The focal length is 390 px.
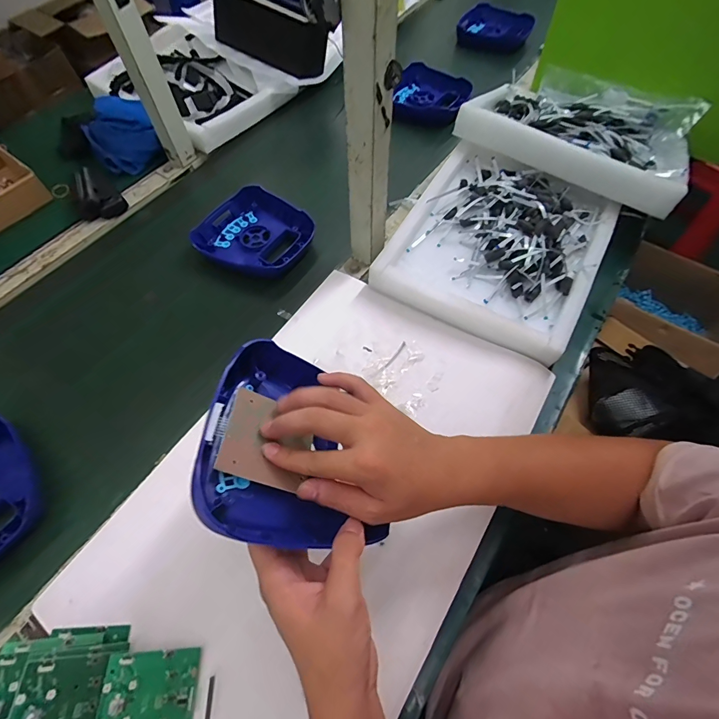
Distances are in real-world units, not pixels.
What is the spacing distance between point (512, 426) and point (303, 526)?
295 millimetres

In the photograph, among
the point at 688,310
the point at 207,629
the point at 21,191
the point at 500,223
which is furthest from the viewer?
the point at 688,310

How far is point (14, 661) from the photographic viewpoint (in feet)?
1.11

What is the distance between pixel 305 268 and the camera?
648 mm

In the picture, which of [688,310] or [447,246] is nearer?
[447,246]

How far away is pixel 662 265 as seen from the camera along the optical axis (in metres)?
1.25

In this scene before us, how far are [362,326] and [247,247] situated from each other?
24.7 cm

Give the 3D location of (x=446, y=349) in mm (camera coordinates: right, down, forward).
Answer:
(123, -14, 545)

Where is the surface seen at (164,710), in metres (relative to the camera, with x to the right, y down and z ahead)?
(-0.178, 0.321, 0.351)

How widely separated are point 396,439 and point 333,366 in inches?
9.34

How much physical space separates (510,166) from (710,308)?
1.17 meters

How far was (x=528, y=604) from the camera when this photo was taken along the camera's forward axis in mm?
372

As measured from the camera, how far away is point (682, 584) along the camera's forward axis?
24.8 centimetres

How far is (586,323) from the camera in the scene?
21.94 inches

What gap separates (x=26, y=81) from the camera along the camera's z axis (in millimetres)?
1455

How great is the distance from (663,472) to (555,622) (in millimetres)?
162

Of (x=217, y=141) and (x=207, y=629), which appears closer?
(x=207, y=629)

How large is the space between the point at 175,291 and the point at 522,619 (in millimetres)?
612

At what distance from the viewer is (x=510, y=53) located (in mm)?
965

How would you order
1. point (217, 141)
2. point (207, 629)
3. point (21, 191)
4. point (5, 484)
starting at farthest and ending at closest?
1. point (217, 141)
2. point (21, 191)
3. point (5, 484)
4. point (207, 629)

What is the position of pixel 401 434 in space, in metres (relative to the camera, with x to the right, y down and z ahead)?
(0.035, 0.063, 0.323)

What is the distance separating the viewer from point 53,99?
5.083 ft
